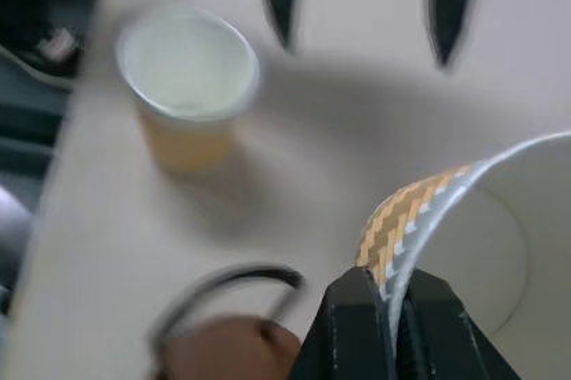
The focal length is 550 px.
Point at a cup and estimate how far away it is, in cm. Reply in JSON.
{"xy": [191, 68], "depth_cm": 31.3}
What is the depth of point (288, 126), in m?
0.390
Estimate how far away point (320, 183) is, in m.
0.381
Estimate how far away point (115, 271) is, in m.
0.326
